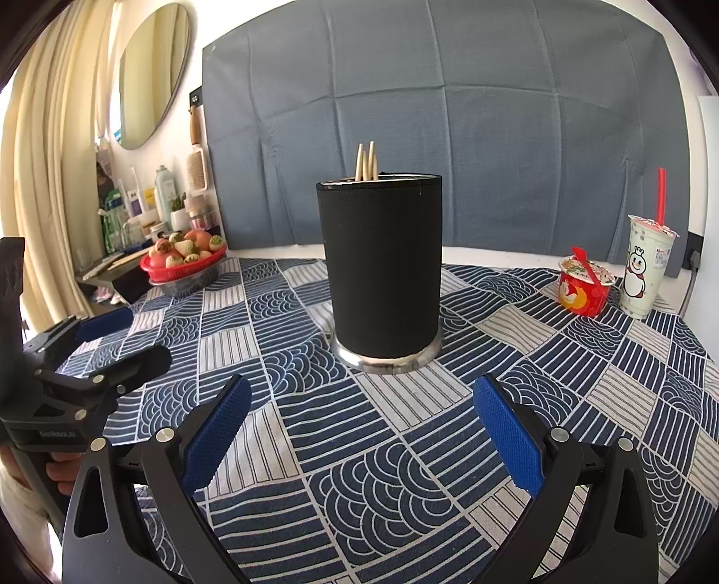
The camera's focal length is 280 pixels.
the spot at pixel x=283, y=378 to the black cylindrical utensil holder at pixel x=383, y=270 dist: 132 millimeters
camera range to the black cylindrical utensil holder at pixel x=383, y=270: 202 millimeters
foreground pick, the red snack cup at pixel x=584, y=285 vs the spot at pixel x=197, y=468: The spot at pixel x=197, y=468
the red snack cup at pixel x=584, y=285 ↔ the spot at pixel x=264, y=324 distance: 403 millimeters
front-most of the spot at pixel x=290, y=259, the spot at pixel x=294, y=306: The spot at pixel x=294, y=306
